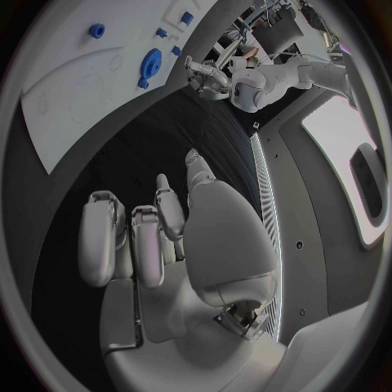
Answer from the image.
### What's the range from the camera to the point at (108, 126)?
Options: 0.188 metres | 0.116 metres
0.188 metres

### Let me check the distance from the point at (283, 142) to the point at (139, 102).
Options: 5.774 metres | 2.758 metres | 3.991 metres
2.758 metres

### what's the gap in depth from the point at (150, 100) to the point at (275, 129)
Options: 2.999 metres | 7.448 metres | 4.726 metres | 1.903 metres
1.903 metres

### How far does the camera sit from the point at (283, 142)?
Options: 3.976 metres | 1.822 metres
1.822 metres

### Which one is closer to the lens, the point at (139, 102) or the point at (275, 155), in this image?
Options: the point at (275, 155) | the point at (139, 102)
the point at (139, 102)

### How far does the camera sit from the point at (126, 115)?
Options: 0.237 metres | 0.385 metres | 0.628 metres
0.237 metres

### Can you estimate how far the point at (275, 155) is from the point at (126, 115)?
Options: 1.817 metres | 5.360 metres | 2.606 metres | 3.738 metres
2.606 metres

